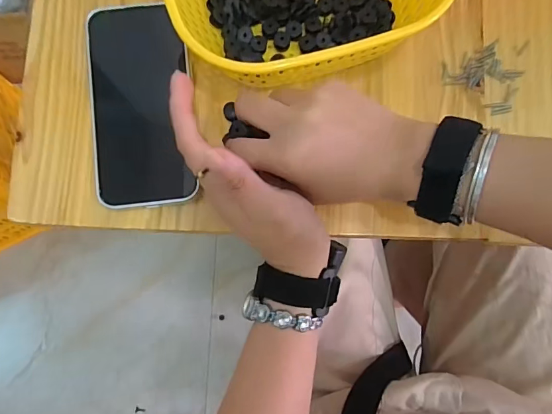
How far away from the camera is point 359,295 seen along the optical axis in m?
0.467

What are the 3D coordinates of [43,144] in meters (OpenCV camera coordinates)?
(-0.188, -0.049, 0.347)

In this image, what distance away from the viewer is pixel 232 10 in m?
0.352

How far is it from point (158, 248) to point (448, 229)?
0.844m

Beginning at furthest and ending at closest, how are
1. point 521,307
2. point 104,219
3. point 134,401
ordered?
point 134,401 → point 521,307 → point 104,219

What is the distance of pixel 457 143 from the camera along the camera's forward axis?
0.784ft

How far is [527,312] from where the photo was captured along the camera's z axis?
1.433 ft

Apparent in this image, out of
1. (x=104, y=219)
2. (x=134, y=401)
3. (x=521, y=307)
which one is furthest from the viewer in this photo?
(x=134, y=401)

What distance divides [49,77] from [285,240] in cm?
25.0

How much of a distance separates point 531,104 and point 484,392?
0.257m

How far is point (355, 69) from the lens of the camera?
13.90 inches

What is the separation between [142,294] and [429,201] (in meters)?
0.930

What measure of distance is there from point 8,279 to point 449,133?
1152 millimetres

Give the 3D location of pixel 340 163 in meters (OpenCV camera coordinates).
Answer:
(0.040, -0.026, 0.255)

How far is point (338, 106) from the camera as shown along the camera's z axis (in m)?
0.250

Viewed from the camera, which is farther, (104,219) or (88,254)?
(88,254)

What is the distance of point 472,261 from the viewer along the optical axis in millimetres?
490

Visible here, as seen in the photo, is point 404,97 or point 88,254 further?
point 88,254

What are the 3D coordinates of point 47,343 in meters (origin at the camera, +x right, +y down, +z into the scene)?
(-0.580, 0.351, 1.040)

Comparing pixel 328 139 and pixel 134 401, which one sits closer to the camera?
pixel 328 139

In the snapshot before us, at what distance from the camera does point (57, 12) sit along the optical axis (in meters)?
0.367

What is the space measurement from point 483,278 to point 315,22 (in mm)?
339

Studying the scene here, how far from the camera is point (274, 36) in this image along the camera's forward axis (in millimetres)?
350
